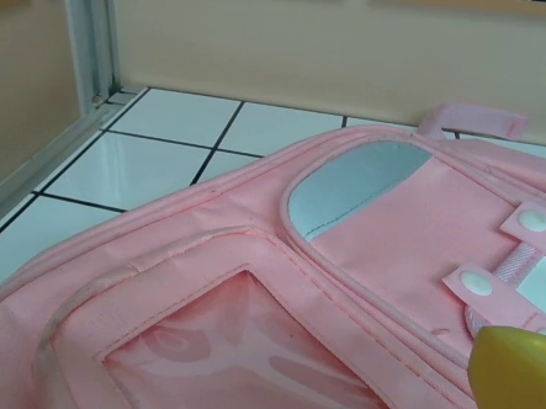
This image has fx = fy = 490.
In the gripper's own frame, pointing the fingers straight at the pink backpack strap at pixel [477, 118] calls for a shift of 23.3 cm right and 8.6 cm down.
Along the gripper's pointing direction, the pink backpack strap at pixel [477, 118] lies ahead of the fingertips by 36.0 cm.
